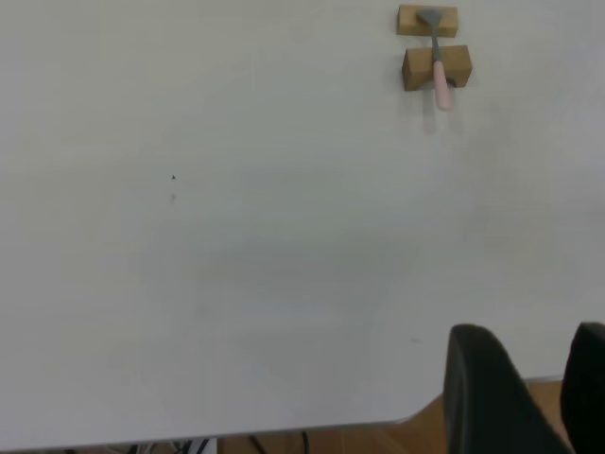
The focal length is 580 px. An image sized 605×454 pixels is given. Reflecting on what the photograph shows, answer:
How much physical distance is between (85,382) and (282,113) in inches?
12.05

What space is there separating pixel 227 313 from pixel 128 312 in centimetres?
8.4

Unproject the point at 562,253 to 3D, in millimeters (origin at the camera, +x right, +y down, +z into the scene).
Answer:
(223, 18, 514)

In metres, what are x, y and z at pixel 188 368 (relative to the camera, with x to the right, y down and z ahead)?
(-0.098, 0.109, 0.471)

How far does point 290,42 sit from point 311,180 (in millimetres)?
173

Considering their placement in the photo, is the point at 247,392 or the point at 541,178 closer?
the point at 247,392

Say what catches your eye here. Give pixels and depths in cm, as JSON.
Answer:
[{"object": "spoon", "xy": [437, 66], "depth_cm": 56.2}]

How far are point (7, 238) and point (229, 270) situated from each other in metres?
0.20

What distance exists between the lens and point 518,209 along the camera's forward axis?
1.751ft

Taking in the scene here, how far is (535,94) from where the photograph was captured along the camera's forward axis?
0.59m

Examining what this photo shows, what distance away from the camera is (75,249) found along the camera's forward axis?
518 mm

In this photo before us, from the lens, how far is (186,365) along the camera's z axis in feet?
1.55

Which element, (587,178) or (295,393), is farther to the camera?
(587,178)

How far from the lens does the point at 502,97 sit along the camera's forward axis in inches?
23.18

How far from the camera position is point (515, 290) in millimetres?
499

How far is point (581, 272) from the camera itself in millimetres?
506

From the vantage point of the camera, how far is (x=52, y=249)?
0.52 meters

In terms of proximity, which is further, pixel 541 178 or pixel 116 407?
pixel 541 178
